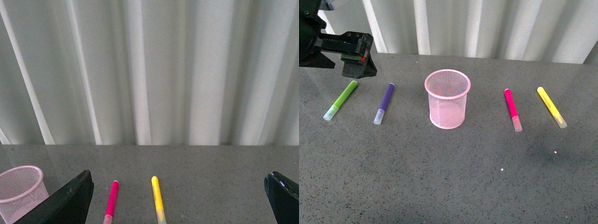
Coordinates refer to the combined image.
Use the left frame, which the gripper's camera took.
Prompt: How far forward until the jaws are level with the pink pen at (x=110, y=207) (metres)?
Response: 0.216

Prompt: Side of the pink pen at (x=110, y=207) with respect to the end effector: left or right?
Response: left

